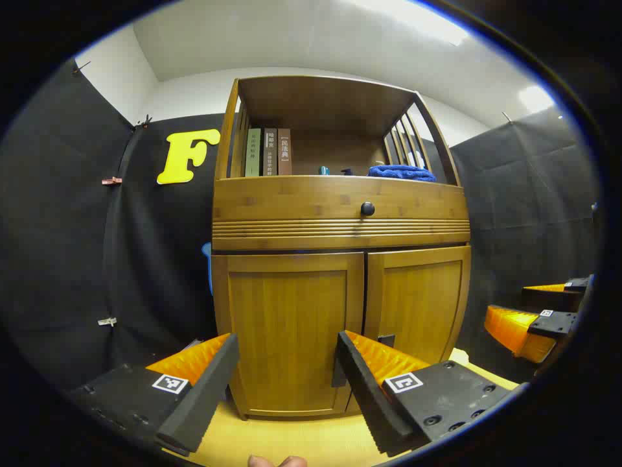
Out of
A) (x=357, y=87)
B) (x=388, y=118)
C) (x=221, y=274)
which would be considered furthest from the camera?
(x=388, y=118)

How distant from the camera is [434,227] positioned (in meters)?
0.39

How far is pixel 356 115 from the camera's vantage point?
0.68 metres

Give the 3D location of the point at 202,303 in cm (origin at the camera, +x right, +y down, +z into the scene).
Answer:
(-44.4, 33.4, 72.9)

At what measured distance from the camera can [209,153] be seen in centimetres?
80.6

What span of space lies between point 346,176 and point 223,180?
24.7 centimetres

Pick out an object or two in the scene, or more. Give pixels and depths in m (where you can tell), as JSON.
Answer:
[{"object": "floor", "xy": [295, 441]}, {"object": "blue cloth", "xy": [401, 172], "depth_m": 0.490}, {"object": "black knob", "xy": [367, 209], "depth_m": 0.369}, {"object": "wooden shoe cabinet", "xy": [340, 214], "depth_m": 0.383}]

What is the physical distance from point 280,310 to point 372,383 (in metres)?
0.31

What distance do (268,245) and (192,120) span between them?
99.9 centimetres

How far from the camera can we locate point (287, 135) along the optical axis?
0.64 metres

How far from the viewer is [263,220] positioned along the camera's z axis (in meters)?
0.37

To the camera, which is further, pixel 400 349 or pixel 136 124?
pixel 136 124

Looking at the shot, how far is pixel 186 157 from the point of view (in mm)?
774

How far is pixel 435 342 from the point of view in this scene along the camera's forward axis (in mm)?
380

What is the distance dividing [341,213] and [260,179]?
0.17 metres

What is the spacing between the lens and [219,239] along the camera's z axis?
35.6 centimetres

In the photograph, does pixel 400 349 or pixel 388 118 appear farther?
pixel 388 118

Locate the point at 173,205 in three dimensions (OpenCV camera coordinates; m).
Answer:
(-0.584, -0.142, 0.739)
